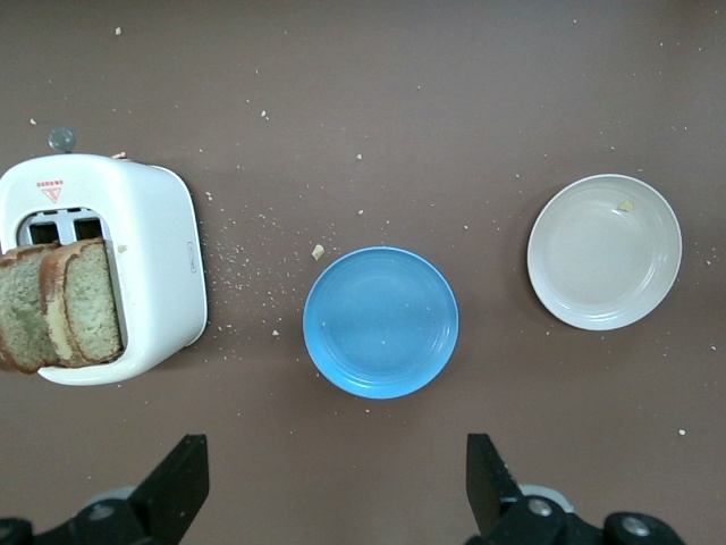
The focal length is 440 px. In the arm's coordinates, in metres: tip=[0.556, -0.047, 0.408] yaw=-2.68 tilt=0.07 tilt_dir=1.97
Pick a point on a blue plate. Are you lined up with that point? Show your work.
Blue plate: pixel (381, 323)
Where the gripper would land: (360, 277)
Offset right in the image ~ 0.027 m
Offset up in the image ~ -0.061 m
Image right, in the arm's axes = (cos(yaw), sin(yaw)) = (cos(-2.68), sin(-2.68)) = (-0.895, -0.445)
Image up, in the arm's axes = (-sin(yaw), cos(yaw)) = (0.445, -0.895)
Move = offset right * image right + offset up * image up = 0.027 * (-0.895, -0.445) + (-0.061) * (0.445, -0.895) = (-0.051, 0.043) m
Target = tip + move = (0.556, -0.047) + (-0.051, 0.043) = (0.505, -0.004) m
Distance to move = sqrt((-0.051)**2 + 0.043**2) = 0.067 m
Lined up (within 0.02 m)? 0.067 >= 0.02, so no
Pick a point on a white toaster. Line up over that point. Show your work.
White toaster: pixel (154, 261)
Where the gripper would land: (360, 277)
Offset right in the image ~ -0.202 m
Offset up in the image ~ 0.040 m
Image right, in the arm's axes = (cos(yaw), sin(yaw)) = (cos(-2.68), sin(-2.68)) = (-0.895, -0.445)
Image up, in the arm's axes = (-sin(yaw), cos(yaw)) = (0.445, -0.895)
Move = offset right * image right + offset up * image up = -0.202 * (-0.895, -0.445) + 0.040 * (0.445, -0.895) = (0.199, 0.054) m
Target = tip + move = (0.556, -0.047) + (0.199, 0.054) = (0.755, 0.007) m
Distance to move = sqrt(0.199**2 + 0.054**2) = 0.206 m
Lined up already (within 0.02 m)? 0.206 >= 0.02, so no
